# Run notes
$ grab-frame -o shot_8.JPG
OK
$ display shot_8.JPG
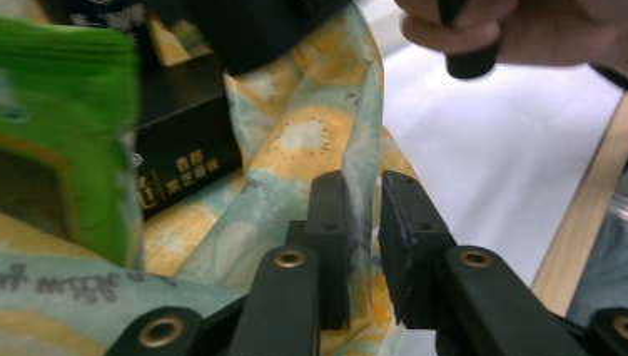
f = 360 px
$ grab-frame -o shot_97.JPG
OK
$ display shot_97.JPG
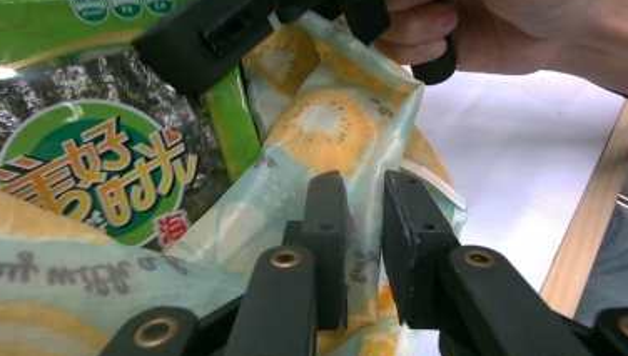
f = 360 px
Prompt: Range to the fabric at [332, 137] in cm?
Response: 13.4

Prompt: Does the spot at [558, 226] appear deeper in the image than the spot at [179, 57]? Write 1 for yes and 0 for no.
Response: 1

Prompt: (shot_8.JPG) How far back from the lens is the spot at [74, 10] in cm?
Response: 17.2

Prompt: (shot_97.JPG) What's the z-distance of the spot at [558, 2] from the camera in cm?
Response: 13.8

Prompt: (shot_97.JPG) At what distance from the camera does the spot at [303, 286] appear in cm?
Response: 6.2

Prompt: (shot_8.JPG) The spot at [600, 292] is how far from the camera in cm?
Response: 29.4

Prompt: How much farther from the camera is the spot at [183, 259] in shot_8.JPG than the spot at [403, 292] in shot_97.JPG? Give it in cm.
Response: 9.4

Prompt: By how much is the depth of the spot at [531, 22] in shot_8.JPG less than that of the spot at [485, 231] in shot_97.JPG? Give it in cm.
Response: 5.7

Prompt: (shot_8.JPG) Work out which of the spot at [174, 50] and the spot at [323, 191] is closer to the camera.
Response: spot at [323, 191]

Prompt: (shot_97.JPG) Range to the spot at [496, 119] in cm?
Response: 28.5

